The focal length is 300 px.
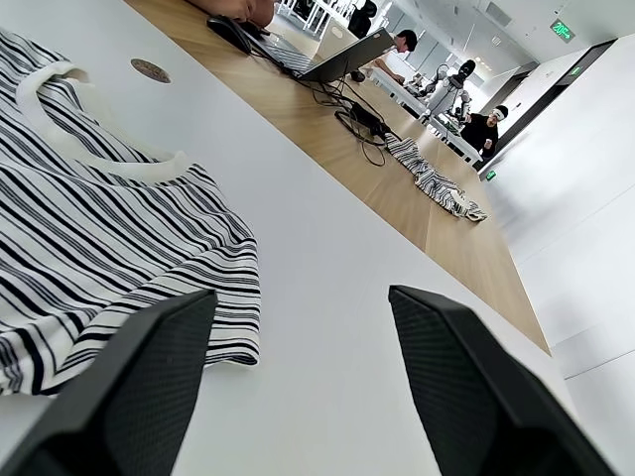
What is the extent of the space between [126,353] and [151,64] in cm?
44.3

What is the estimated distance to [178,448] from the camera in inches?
2.99

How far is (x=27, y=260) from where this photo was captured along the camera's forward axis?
0.499ft

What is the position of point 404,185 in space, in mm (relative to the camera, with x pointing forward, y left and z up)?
(674, -201, 166)

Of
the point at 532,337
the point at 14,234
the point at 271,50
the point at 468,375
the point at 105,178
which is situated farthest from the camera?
the point at 271,50

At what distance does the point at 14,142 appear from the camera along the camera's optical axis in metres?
0.19

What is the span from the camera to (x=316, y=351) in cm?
23.3

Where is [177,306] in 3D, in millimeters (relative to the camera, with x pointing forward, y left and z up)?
(78, 35, -12)

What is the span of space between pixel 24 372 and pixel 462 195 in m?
0.86

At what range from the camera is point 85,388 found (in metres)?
0.05

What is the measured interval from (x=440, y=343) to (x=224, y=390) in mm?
147

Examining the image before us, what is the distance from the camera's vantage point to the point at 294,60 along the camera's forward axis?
0.78 meters

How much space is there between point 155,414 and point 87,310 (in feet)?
0.36

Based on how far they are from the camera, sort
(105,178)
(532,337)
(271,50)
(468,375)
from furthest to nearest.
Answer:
(271,50) > (532,337) > (105,178) > (468,375)

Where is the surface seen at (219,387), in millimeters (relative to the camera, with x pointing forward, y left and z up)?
(177, 56, -75)

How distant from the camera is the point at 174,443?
0.07m

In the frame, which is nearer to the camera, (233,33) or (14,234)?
(14,234)

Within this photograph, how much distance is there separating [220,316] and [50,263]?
9.4 centimetres

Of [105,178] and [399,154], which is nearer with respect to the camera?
[105,178]

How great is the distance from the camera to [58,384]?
12.4cm

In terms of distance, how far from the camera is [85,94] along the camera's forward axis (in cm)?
25.7

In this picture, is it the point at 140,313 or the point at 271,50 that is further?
the point at 271,50
